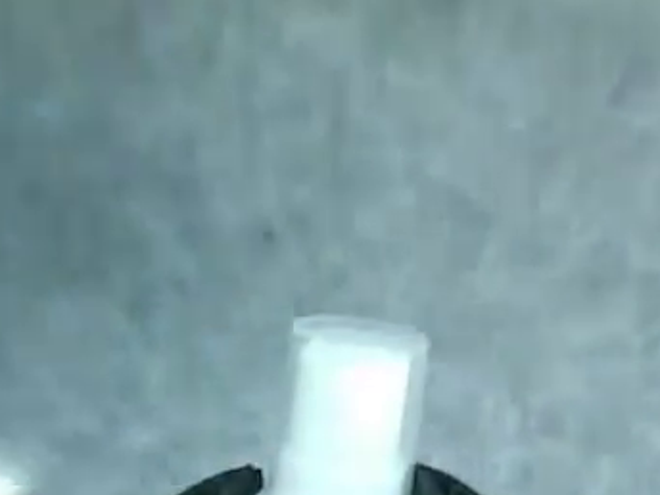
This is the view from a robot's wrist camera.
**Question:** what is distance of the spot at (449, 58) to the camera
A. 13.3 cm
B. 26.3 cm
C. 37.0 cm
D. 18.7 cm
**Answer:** D.

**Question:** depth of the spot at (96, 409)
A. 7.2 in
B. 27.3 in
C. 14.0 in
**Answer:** A.

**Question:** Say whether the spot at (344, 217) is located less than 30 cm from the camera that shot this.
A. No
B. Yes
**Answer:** B.

